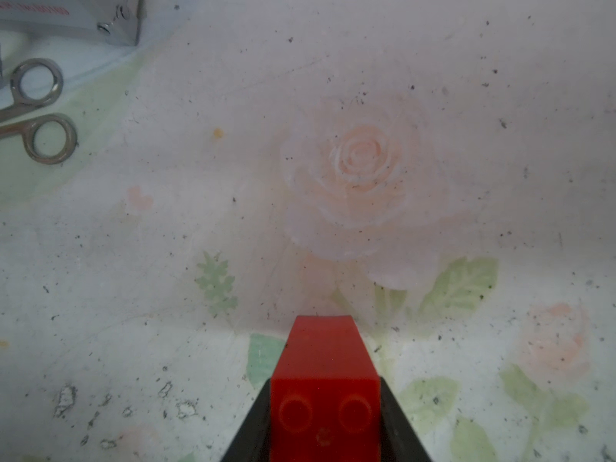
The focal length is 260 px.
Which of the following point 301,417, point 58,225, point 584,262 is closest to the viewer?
point 301,417

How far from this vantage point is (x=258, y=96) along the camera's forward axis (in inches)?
6.45

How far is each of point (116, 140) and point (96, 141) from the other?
0.01 meters

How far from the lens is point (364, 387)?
2.89 inches

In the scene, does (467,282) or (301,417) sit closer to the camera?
(301,417)

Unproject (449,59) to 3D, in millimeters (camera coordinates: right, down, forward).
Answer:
(88, -99, 158)

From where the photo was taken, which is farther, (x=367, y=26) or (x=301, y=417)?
(x=367, y=26)

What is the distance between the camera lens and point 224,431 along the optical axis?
0.15 metres

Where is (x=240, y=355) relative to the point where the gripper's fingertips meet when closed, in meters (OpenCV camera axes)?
(-0.046, 0.013, 0.058)

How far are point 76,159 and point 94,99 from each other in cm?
3.6

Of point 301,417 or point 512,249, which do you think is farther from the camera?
point 512,249

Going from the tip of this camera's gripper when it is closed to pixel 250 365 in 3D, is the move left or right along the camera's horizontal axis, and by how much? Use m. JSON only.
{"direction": "left", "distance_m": 0.040}

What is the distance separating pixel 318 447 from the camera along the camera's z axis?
0.232ft

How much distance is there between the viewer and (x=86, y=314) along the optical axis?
0.16 m

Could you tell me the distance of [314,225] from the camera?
0.15 metres

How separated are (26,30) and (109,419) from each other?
0.22 m

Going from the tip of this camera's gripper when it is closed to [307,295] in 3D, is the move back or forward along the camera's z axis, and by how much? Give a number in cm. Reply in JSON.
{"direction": "forward", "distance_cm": 5.9}

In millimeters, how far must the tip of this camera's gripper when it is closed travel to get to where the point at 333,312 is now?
58

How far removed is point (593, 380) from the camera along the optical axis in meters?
0.14

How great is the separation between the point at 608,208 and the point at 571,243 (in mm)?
30

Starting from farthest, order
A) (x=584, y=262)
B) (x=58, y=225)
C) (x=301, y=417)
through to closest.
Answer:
(x=58, y=225), (x=584, y=262), (x=301, y=417)

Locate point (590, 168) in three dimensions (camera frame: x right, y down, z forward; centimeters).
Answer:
(17.2, -3.6, 14.7)

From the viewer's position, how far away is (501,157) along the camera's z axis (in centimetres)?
15.1

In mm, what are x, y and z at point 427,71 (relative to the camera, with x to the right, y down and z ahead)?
(74, -91, 158)

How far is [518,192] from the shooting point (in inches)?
5.84

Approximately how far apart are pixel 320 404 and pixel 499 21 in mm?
222

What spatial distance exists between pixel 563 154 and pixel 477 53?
0.257ft
